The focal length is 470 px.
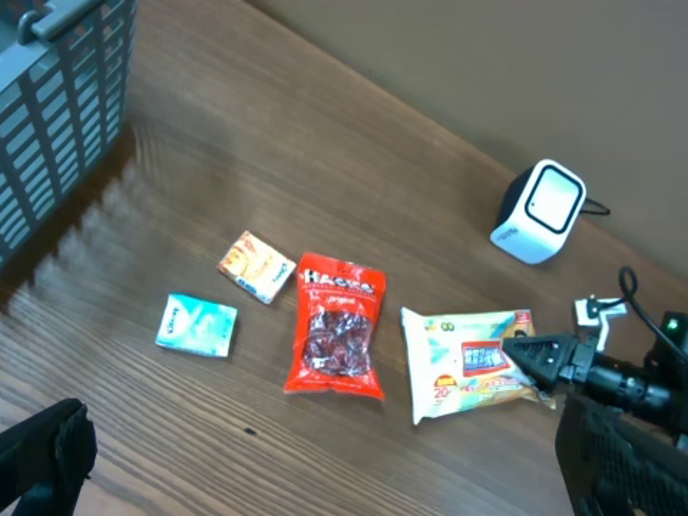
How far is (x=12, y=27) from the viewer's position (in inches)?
20.04

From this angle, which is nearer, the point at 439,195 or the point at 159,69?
the point at 159,69

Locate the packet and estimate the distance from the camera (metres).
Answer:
(469,357), 0.576 metres

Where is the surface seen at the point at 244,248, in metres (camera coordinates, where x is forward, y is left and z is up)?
(0.526, 0.114, 0.011)

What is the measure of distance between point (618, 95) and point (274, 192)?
1.484 feet

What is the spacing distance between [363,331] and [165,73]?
41.6 cm

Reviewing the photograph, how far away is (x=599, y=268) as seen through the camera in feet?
2.442

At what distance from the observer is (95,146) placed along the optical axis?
1.528 feet

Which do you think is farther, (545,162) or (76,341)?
(545,162)

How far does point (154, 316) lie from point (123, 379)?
7.0 cm

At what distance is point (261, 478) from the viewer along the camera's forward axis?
1.570 ft

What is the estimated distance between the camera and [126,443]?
0.446 meters

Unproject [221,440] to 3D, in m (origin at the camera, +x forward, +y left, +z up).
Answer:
(0.476, 0.127, -0.190)

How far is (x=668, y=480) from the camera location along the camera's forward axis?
0.219 ft

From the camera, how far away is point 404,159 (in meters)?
0.683

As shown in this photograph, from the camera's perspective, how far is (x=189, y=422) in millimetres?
472

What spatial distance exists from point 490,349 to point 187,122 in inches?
18.89

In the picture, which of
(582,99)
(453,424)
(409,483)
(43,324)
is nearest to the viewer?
(43,324)

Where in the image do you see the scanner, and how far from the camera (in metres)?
(538, 212), 0.645 metres
